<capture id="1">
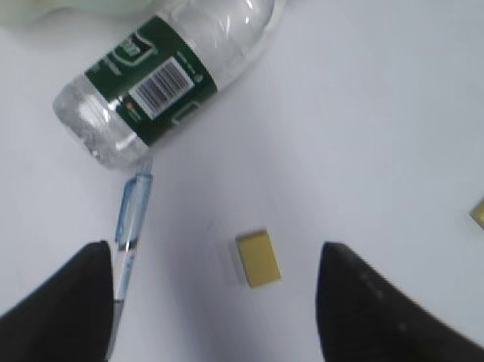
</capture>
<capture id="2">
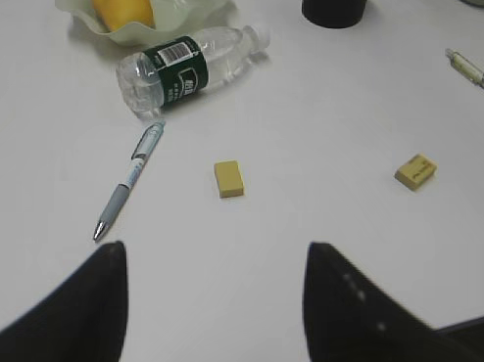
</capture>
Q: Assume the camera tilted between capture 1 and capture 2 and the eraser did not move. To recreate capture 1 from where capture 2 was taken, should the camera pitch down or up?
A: up
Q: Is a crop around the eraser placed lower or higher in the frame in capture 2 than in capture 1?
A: higher
